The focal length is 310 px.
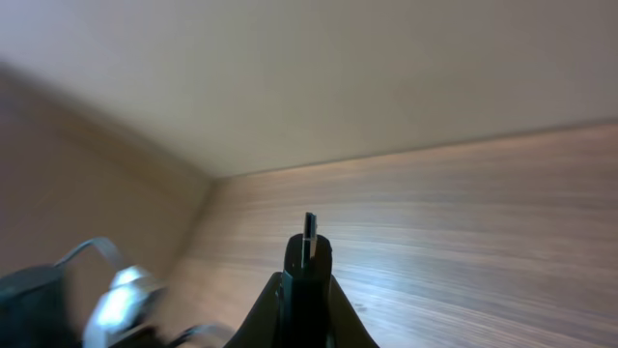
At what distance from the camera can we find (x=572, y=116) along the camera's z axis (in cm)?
36.0

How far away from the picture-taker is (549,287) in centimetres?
30.9

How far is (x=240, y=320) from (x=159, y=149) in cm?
62.6

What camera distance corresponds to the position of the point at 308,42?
0.40 meters

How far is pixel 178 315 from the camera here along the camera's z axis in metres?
0.81

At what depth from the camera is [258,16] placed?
0.39m

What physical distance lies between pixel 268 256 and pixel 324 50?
0.43 m

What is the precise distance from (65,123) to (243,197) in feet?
1.72

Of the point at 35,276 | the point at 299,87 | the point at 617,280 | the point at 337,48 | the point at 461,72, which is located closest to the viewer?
the point at 617,280

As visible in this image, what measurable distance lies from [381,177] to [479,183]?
165 mm

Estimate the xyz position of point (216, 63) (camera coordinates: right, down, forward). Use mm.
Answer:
(-144, -177, 504)

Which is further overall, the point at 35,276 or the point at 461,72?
the point at 461,72

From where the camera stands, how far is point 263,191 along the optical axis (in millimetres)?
822

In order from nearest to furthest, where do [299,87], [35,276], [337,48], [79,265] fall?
1. [35,276]
2. [337,48]
3. [299,87]
4. [79,265]

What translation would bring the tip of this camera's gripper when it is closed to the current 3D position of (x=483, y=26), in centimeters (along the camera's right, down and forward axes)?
(17.4, -17.8, 20.9)

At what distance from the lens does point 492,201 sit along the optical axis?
390 millimetres

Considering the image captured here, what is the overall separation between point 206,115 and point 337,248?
1.333 ft

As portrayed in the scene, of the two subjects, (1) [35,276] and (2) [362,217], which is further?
(2) [362,217]

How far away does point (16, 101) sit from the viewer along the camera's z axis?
0.78 meters

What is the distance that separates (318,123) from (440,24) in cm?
28.0

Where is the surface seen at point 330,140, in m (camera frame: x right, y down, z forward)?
(0.048, -0.063, 0.604)

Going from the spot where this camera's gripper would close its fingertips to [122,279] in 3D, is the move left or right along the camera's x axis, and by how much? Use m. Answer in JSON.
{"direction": "left", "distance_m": 0.175}

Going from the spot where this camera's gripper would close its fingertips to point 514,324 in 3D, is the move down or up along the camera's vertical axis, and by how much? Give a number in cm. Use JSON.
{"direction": "down", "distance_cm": 11.8}

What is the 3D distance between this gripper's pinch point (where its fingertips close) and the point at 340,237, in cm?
46.0

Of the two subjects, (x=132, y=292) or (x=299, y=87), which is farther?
(x=299, y=87)

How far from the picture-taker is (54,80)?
794 mm

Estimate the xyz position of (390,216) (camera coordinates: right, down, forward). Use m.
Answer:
(0.133, 0.067, 0.492)
